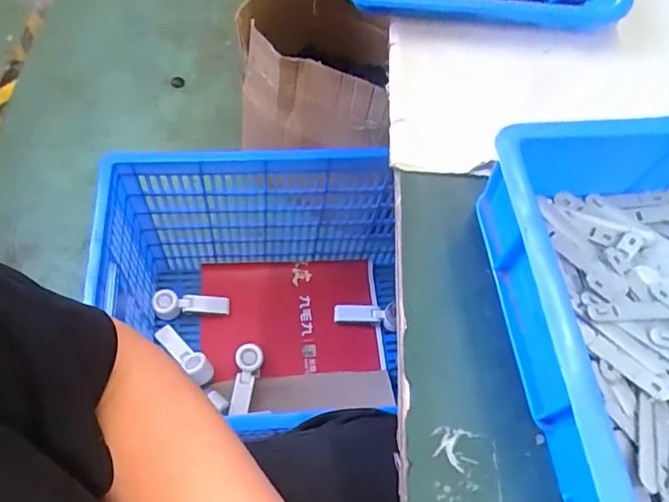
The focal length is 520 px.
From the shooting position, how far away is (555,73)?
59.4 cm

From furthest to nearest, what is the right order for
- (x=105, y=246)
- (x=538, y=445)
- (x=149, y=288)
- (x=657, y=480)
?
1. (x=149, y=288)
2. (x=105, y=246)
3. (x=538, y=445)
4. (x=657, y=480)

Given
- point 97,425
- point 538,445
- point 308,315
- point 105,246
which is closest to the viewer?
point 97,425

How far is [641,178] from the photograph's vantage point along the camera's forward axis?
473 millimetres

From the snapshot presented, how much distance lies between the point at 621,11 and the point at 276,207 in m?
0.630

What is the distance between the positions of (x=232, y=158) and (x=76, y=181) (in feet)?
2.127

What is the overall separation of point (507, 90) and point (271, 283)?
0.752 meters

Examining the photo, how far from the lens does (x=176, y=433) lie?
0.324m

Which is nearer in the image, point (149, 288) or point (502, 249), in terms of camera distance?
point (502, 249)

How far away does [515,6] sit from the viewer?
592 millimetres

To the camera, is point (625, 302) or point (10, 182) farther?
point (10, 182)

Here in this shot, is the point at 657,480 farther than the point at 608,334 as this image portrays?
No

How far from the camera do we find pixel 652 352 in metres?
0.408

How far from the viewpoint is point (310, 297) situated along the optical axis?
122.8 centimetres

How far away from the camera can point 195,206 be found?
0.991 m

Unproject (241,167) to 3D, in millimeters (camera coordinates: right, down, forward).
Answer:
(-167, -148, 923)

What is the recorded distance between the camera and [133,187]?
911mm

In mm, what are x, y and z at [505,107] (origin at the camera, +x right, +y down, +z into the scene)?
(185, -155, 590)

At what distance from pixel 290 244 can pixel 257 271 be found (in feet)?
0.339

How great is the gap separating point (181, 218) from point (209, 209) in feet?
0.223

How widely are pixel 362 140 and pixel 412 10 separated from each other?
49.7 centimetres

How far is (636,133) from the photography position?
16.67 inches

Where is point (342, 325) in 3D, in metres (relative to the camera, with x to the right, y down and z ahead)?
(0.017, 0.174, 1.195)
